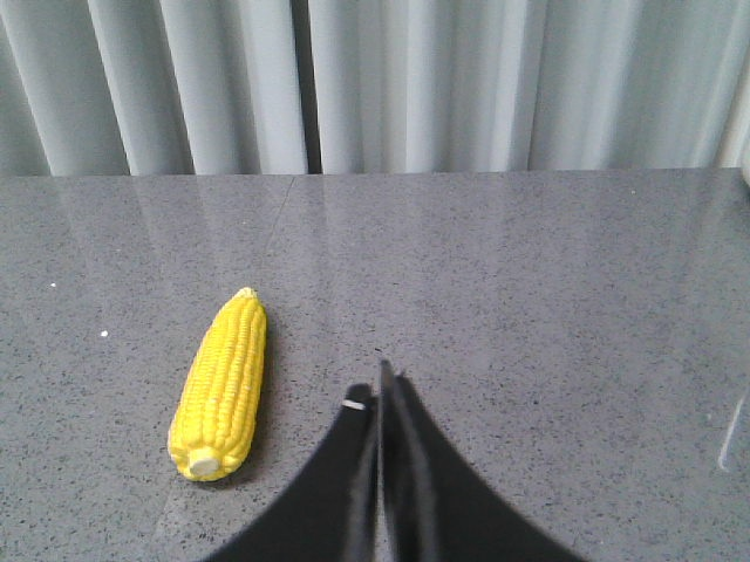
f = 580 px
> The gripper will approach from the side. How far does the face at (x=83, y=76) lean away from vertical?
2 degrees
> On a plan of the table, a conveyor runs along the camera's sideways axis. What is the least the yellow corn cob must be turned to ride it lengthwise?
89 degrees
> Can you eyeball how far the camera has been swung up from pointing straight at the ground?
57 degrees
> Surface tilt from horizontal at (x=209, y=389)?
7 degrees
